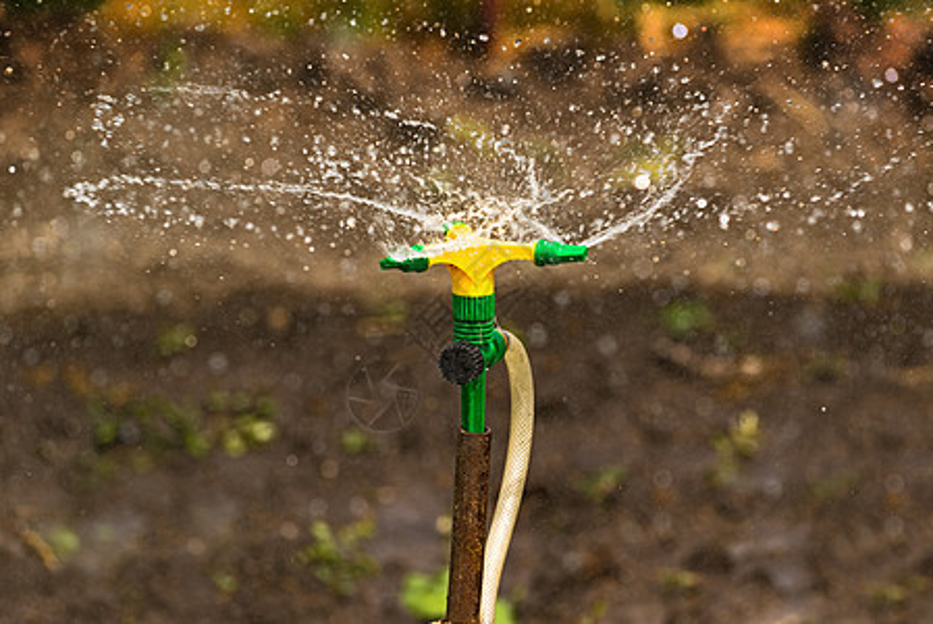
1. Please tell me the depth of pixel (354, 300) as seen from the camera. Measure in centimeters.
Approximately 152.8 centimeters.
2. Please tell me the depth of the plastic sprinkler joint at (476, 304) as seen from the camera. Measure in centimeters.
Approximately 121.0 centimeters.
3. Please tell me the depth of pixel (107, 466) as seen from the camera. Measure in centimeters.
Approximately 158.5 centimeters.
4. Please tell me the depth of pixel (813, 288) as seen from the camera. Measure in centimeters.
Approximately 151.4 centimeters.
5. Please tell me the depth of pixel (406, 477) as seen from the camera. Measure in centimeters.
Approximately 157.0 centimeters.
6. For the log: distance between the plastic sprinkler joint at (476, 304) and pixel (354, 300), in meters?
Approximately 0.339 meters.
